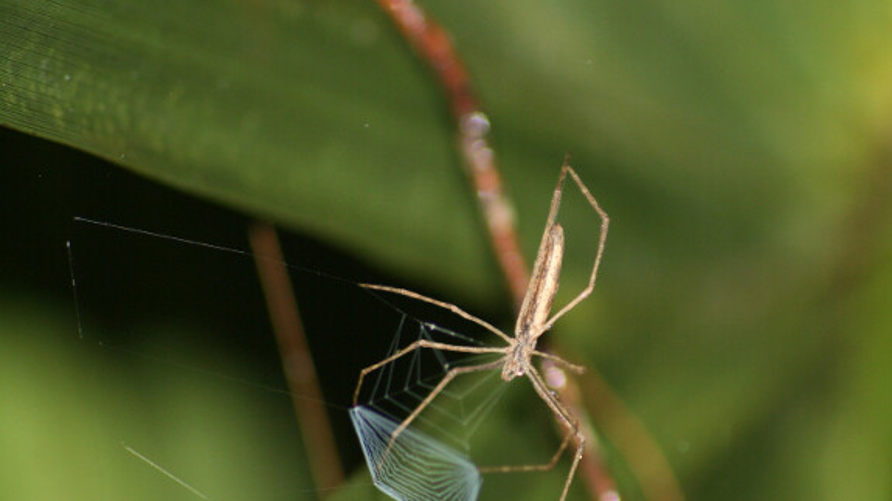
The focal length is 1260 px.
Not the pixel distance, the real one: how far is the thin twig at (295, 359) from the spider at (518, 345)? Reply in plain English.
Answer: Just about 3.6 centimetres.
Find the distance between the thin twig at (295, 359) and the camera. Reply in plain English.
Answer: The depth is 19.4 centimetres.
